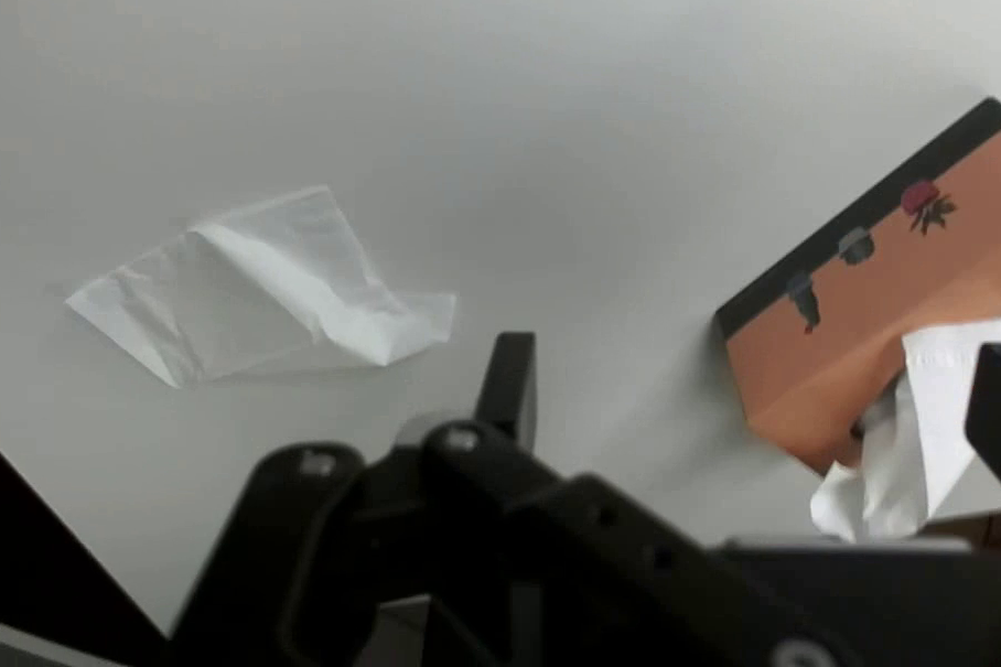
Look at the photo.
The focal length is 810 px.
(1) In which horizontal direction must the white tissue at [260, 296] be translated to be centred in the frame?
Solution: right
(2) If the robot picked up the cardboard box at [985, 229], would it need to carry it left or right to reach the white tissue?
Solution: left
